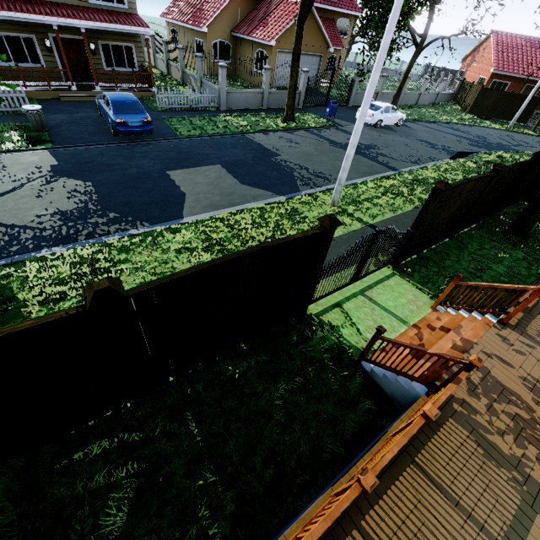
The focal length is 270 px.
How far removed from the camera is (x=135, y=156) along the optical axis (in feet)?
37.6

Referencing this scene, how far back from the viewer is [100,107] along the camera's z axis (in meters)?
13.1

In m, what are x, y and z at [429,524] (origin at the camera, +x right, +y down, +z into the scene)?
(1.84, 2.94, 3.12)

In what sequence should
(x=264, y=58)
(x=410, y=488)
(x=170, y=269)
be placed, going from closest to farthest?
(x=410, y=488) < (x=170, y=269) < (x=264, y=58)

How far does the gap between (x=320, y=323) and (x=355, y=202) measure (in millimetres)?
6531

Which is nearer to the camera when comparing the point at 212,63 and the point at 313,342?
the point at 313,342

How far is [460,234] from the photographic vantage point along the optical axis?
987cm

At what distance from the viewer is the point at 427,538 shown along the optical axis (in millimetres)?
3023

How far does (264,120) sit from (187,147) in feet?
22.3

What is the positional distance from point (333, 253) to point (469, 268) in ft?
13.8

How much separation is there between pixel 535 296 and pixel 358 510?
491 cm

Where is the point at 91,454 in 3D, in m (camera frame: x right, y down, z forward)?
(-2.55, 2.63, 3.85)

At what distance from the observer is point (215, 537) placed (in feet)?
11.0

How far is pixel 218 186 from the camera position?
10500 millimetres

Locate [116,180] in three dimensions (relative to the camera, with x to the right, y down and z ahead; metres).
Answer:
(-5.60, -3.27, 9.81)

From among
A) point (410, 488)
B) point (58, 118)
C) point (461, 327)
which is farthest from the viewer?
point (58, 118)

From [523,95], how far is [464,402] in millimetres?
37758

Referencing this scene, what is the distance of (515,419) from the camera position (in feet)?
13.6

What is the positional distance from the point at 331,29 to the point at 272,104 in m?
17.0

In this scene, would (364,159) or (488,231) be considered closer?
(488,231)

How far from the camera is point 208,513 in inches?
138

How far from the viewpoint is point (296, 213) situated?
31.4ft

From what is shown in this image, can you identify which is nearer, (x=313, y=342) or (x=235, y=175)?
(x=313, y=342)
